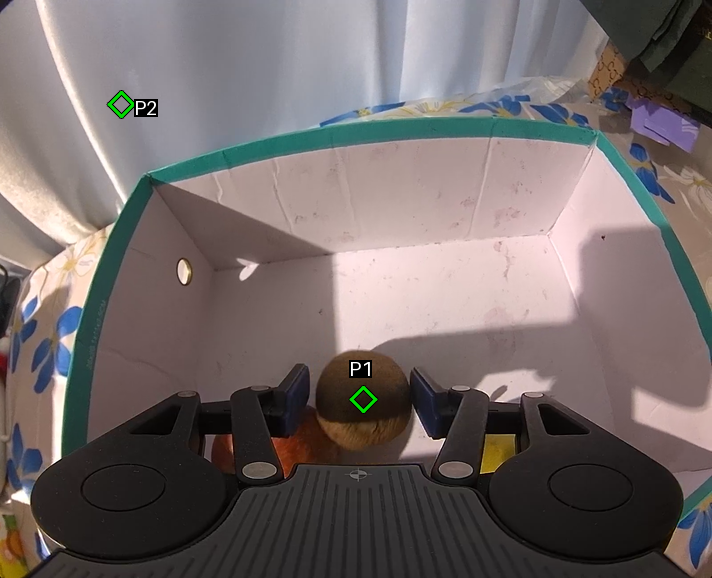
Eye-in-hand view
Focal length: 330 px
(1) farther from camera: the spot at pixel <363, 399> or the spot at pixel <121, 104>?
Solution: That's the spot at pixel <121, 104>.
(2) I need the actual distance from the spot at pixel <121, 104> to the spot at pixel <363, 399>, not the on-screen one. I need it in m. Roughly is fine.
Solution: I get 0.31 m.
